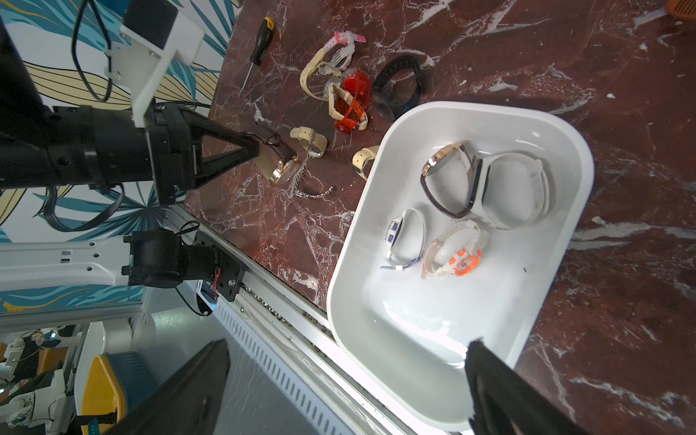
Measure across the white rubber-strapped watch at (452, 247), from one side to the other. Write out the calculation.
Actual size ~ 5.0 cm
Edges: (451, 224), (455, 274)
Size in pixels = sqrt((455 - 451)**2 + (274 - 224)**2) = 50 px
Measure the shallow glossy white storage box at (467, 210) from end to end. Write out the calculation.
Actual size ~ 24.3 cm
Edges: (390, 393), (511, 107)
Size in pixels = sqrt((511 - 390)**2 + (393 - 107)**2) = 311 px
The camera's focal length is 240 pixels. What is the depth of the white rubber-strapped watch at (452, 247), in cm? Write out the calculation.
Distance = focal length * actual size / size in pixels = 240 * 5.0 / 50 = 24.0 cm
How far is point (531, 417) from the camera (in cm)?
6.2
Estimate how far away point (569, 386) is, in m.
0.198
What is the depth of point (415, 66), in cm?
30.1
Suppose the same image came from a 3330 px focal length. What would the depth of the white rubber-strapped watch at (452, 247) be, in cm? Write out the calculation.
Distance = focal length * actual size / size in pixels = 3330 * 5.0 / 50 = 333.0 cm
